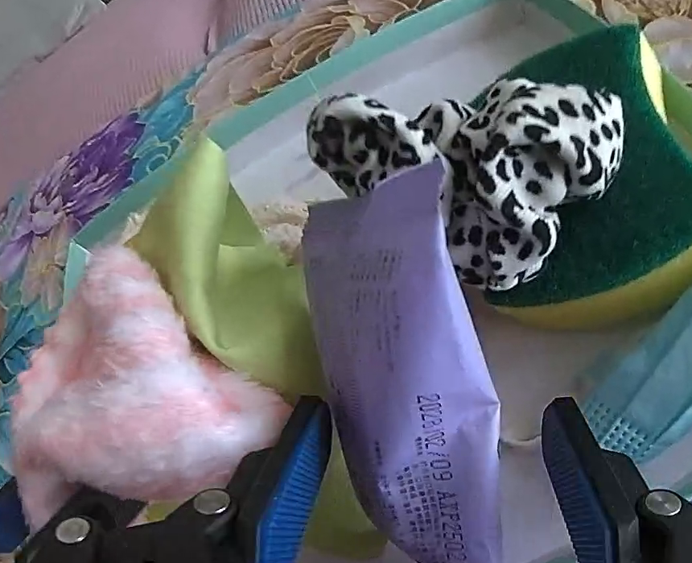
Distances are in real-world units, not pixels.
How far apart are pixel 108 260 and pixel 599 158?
14.1 cm

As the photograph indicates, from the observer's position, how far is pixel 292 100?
0.24 metres

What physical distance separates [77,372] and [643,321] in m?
0.17

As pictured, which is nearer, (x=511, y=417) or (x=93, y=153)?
(x=511, y=417)

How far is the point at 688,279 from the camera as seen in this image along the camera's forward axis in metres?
0.11

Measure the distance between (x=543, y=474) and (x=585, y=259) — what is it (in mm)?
67

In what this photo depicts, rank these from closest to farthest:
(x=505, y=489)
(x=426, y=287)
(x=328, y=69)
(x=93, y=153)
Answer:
(x=426, y=287) → (x=505, y=489) → (x=328, y=69) → (x=93, y=153)

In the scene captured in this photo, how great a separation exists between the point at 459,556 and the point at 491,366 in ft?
0.25

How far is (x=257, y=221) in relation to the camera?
0.644ft

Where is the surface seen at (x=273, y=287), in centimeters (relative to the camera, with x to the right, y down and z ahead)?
(-2.2, 0.2, 15.1)

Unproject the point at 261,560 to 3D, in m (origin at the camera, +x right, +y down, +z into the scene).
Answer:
(-0.015, 0.045, 0.071)

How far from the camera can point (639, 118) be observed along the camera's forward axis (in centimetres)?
11.7

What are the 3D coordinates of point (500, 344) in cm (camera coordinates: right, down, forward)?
(5.1, 2.1, 15.7)

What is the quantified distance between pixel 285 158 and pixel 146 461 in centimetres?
17.8

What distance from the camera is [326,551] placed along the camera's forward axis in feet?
0.50

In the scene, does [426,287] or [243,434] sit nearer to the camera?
[426,287]

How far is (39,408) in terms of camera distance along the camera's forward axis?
0.12 metres

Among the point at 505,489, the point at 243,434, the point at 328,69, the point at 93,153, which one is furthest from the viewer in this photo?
the point at 93,153

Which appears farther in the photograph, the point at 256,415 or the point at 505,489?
the point at 505,489

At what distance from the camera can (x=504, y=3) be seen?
217 mm

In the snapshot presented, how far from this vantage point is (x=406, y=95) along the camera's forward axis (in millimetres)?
233

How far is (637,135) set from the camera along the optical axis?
0.12 m

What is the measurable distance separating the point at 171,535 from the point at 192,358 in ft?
0.18
